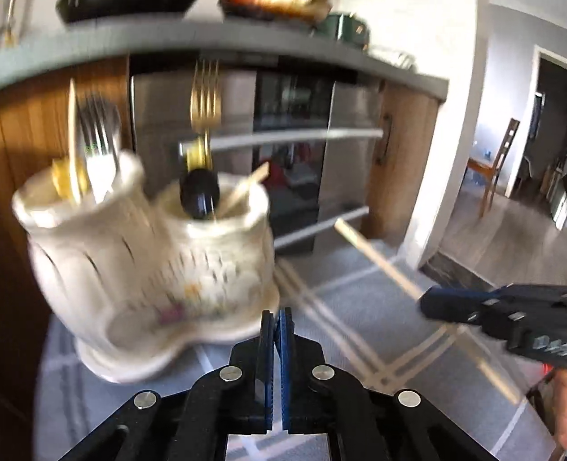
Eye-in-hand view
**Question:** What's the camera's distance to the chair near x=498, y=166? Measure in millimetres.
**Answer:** 1737 millimetres

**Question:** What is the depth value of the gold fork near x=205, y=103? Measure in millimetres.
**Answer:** 218 millimetres

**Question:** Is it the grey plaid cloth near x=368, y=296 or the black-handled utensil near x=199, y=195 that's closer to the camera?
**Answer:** The black-handled utensil

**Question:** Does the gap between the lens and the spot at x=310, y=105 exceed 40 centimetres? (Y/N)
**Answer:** Y

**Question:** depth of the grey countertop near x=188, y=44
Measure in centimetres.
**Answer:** 29.1 centimetres

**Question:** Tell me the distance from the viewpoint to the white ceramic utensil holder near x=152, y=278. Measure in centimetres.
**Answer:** 14.6 centimetres

